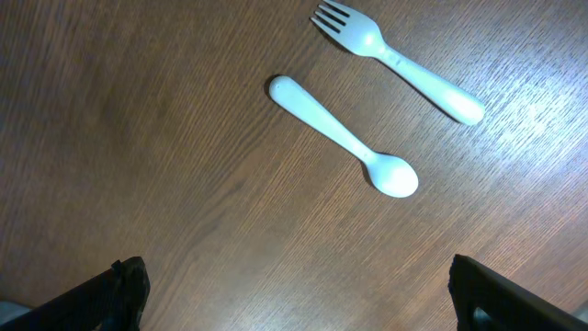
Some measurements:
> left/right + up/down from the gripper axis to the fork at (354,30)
Lining up the fingers on the fork at (354,30) means moving them 4.5 cm to the right and 7.0 cm up.
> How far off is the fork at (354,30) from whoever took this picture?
The range from the camera to the fork at (354,30) is 21.7 cm.
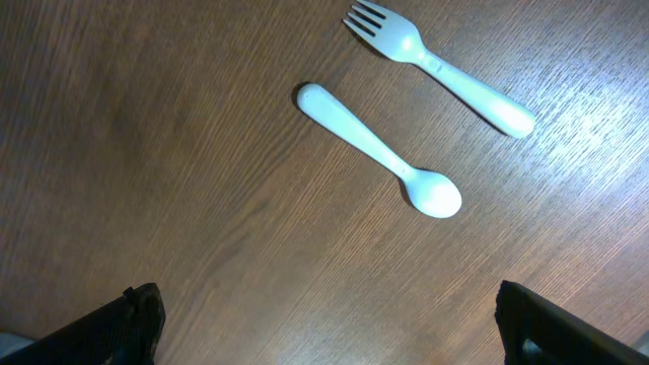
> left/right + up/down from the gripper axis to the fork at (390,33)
Lining up the fingers on the fork at (390,33) means moving them 4.5 cm to the right and 7.0 cm up.
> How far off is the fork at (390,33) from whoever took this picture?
The range from the camera to the fork at (390,33) is 21.7 cm.
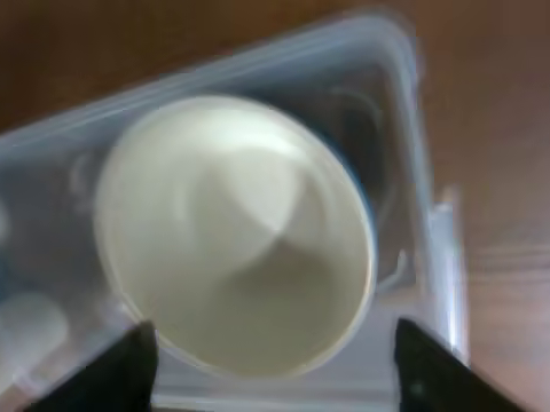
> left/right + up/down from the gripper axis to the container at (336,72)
Lining up the fingers on the container at (336,72) means moving them 4.5 cm to the right and 4.9 cm up.
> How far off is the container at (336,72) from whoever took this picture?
The range from the camera to the container at (336,72) is 24.2 cm.
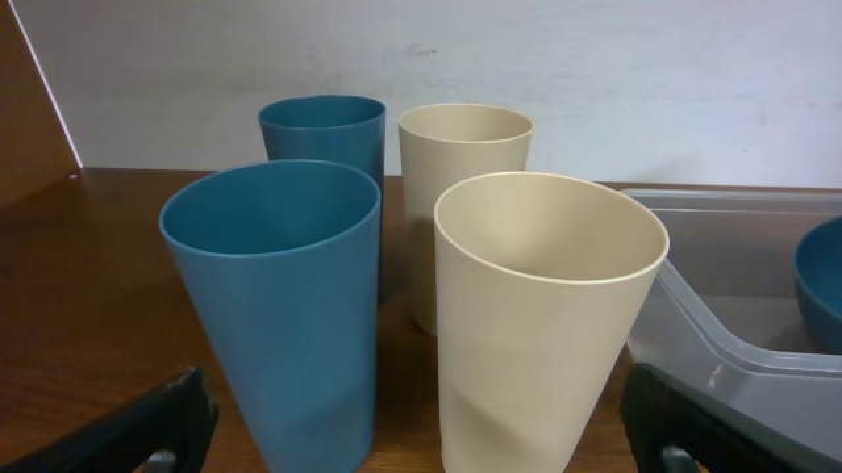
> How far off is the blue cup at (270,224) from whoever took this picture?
The range from the camera to the blue cup at (270,224) is 22.9 cm.
